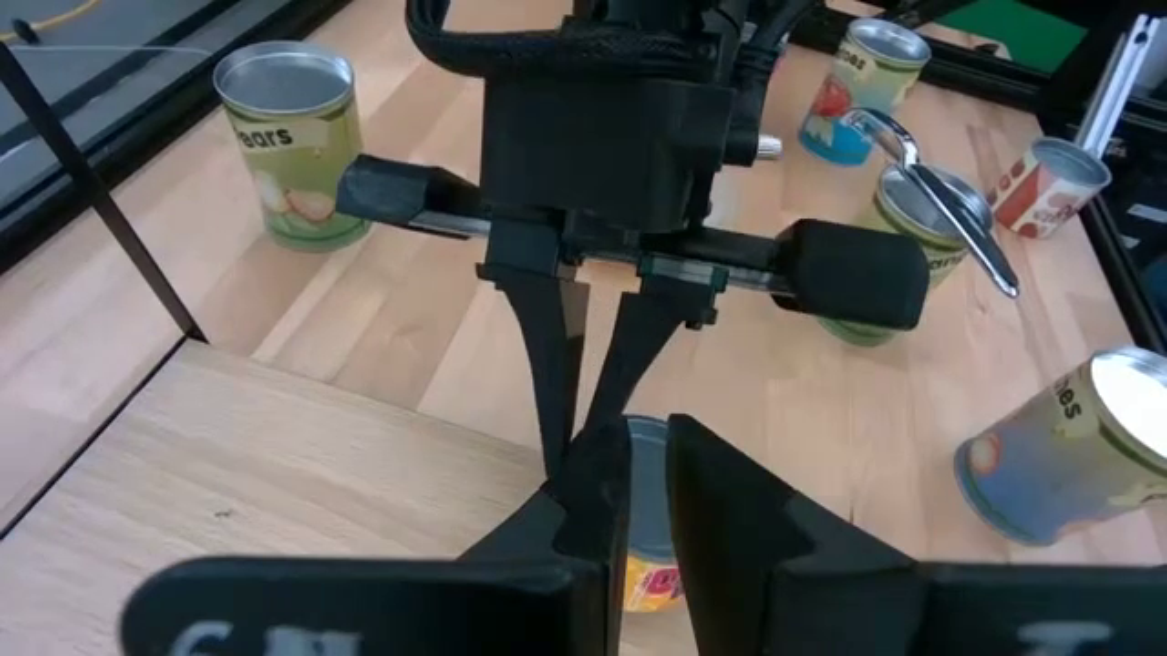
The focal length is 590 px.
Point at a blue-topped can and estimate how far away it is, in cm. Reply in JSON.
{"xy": [885, 53], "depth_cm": 45.4}
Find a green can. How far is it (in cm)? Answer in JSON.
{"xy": [901, 212], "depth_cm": 32.7}
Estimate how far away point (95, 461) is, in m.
0.231
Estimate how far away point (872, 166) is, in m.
0.533
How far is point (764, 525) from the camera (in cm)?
6.5
